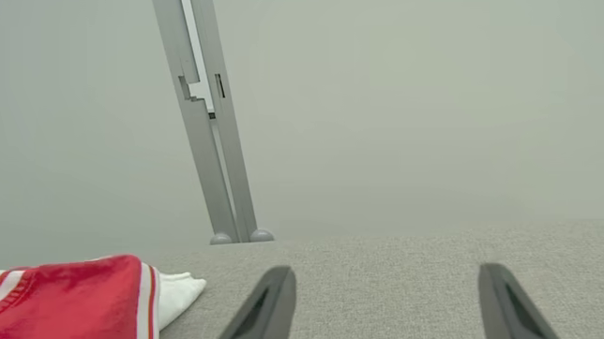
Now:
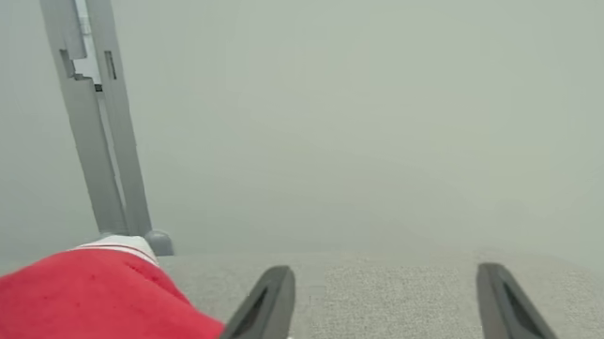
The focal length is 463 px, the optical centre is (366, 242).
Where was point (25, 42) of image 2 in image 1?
[150, 72]
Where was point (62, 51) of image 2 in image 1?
[180, 77]
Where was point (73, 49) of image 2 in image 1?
[189, 75]
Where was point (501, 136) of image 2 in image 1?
[576, 115]
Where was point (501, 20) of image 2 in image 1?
[568, 3]
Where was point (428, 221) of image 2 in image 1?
[508, 204]
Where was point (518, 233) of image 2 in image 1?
[600, 211]
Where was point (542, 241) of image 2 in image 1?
out of view
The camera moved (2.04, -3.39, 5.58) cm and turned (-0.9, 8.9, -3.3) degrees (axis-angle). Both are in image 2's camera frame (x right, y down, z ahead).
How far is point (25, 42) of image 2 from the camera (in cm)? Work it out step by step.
Match in image 1: (150, 72)
Lens distortion: too large to triangulate
Estimated depth ≈ 56.5 cm
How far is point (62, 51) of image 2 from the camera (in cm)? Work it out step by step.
Match in image 1: (180, 77)
Lens distortion: too large to triangulate
Estimated depth ≈ 57.6 cm
